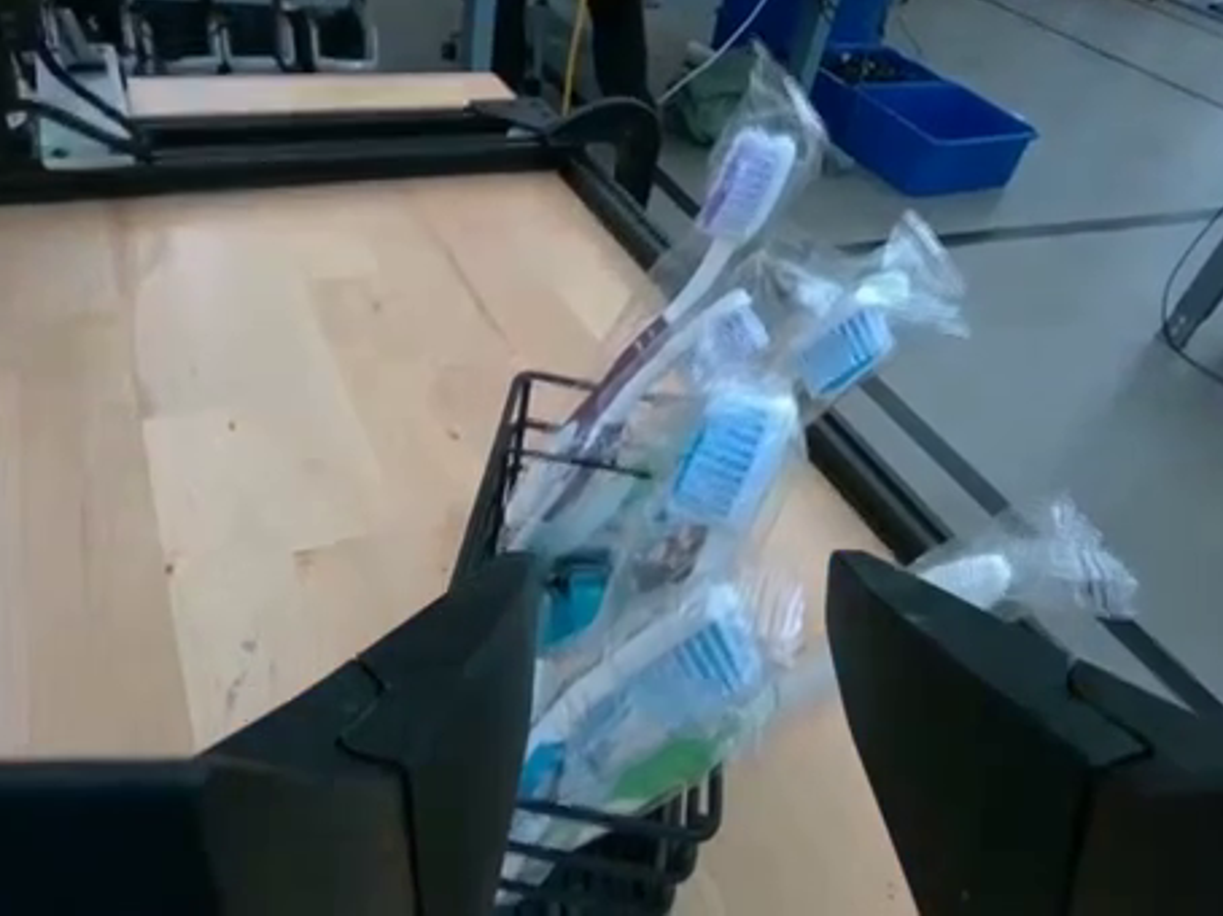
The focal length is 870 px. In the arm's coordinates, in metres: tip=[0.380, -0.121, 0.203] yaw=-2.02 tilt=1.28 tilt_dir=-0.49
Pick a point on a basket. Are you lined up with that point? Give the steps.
Basket: pixel (626, 871)
Going straight down, the gripper lands: below the image
Gap right in the image ≈ 0.013 m
Gap up in the image ≈ 0.025 m
Image right, in the arm's axes = (cos(yaw), sin(yaw)) = (cos(-2.02), sin(-2.02)) = (-0.434, -0.901)
Image up, in the arm's axes = (-sin(yaw), cos(yaw)) = (0.901, -0.434)
Move = gap right · image right + gap up · image up = 0.013 · (-0.434, -0.901) + 0.025 · (0.901, -0.434) = (0.017, -0.023) m
Goal = tip + move = (0.380, -0.121) + (0.017, -0.023) = (0.397, -0.144) m
Length of the move = √(0.017² + (-0.023)²) = 0.029 m
Lined up (within 0.02 m)? 0.029 ≥ 0.02, so no
